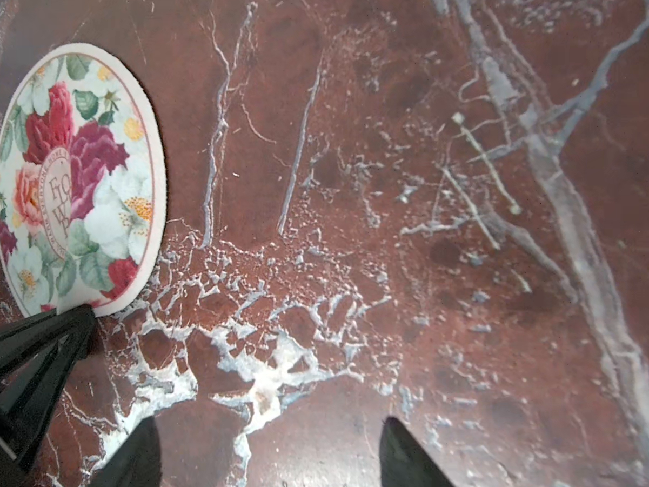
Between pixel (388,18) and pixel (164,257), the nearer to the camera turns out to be pixel (388,18).
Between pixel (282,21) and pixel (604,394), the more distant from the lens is pixel (282,21).
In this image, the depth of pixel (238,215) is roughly 165mm.
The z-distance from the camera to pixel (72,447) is 221mm.
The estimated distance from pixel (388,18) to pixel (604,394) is 134mm.
